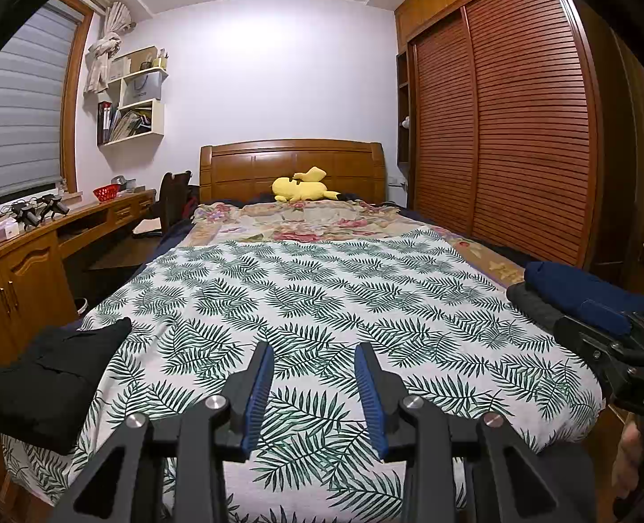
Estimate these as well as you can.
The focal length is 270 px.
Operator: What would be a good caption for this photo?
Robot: Robot grippers reach over a leaf-patterned bed in a wood-furnished bedroom.
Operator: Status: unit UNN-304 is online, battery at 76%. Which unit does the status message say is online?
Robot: UNN-304
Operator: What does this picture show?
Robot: It shows a bedroom with a large bed, folded dark fabric, wooden furniture and black robot grippers in the foreground.
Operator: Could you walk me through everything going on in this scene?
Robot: A bedroom is seen from the foot of a wooden bed covered with a white blanket in a green leaf pattern, with a yellow plush toy near the headboard and folded dark fabric on both sides. A wooden desk and wall shelves stand on the left, and a tall wardrobe with slatted doors is on the right. Black robot grippers with blue pads reach in from the bottom and right edges.
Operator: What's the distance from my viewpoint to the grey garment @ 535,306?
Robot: roughly 50 centimeters
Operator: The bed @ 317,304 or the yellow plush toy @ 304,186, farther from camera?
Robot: the yellow plush toy
